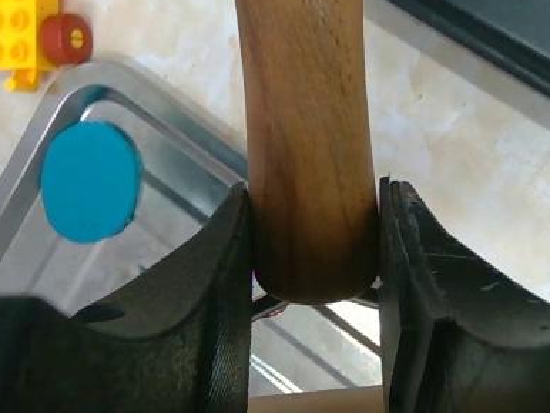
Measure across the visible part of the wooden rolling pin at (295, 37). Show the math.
Real span ≈ 2.5 cm
Edge pixels: (239, 41), (363, 34)
Span in pixels = sqrt((363 - 239)^2 + (41 - 34)^2) = 124 px
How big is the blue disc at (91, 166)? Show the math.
Real span ≈ 6.5 cm
Edge pixels: (91, 121), (91, 242)
Span in pixels = 242 - 121 = 121 px
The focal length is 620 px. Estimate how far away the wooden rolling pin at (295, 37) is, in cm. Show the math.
Distance from the camera = focal length * real span / span in pixels = 620 * 2.5 / 124 = 12.5 cm
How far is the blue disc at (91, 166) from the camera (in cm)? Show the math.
Distance from the camera = focal length * real span / span in pixels = 620 * 6.5 / 121 = 33.3 cm
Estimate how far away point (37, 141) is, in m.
0.331
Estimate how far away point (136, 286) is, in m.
0.084
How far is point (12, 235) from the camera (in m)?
0.345
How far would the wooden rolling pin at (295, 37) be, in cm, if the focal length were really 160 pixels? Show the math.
Distance from the camera = focal length * real span / span in pixels = 160 * 2.5 / 124 = 3.2 cm
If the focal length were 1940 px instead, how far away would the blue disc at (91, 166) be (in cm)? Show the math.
Distance from the camera = focal length * real span / span in pixels = 1940 * 6.5 / 121 = 104.2 cm
